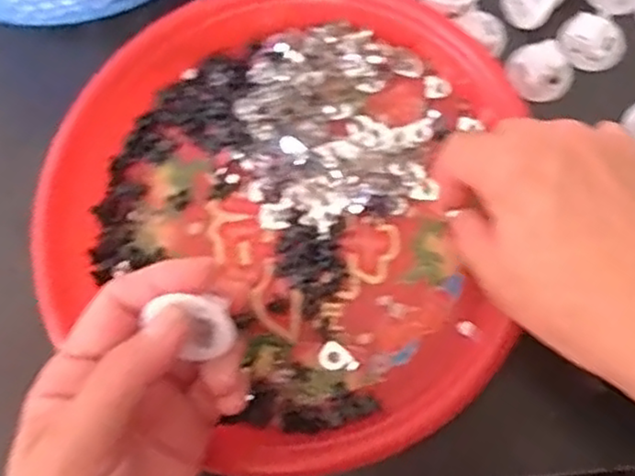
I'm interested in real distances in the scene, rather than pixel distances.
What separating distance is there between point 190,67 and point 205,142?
0.043m

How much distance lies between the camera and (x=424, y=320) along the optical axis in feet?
1.073

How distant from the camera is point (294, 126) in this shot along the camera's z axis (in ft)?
1.185

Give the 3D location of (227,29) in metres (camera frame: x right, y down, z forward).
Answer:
(-0.046, -0.112, 0.371)

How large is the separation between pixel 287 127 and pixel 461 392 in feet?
0.535

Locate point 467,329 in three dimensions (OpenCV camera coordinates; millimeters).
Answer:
(73, 45, 321)

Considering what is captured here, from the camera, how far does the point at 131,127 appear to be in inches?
14.75

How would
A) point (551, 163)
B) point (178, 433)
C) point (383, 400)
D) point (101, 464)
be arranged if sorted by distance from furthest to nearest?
point (383, 400) → point (178, 433) → point (101, 464) → point (551, 163)

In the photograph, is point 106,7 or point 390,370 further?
point 106,7

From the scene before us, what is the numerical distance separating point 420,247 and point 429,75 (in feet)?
0.314

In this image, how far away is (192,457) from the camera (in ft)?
0.951

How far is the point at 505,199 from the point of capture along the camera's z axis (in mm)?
231

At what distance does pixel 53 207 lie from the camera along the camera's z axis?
1.164ft

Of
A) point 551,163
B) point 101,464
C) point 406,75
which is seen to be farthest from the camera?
point 406,75

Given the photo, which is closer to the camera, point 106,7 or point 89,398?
point 89,398

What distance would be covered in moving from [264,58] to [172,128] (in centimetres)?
6.2

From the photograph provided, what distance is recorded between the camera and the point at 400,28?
357 mm

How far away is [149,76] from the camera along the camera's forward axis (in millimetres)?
371

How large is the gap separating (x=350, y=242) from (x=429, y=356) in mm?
69

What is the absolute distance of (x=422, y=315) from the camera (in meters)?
0.328

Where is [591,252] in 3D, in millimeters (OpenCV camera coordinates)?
(89, 5, 208)

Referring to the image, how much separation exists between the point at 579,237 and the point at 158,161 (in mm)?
238

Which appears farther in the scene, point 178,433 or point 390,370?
point 390,370
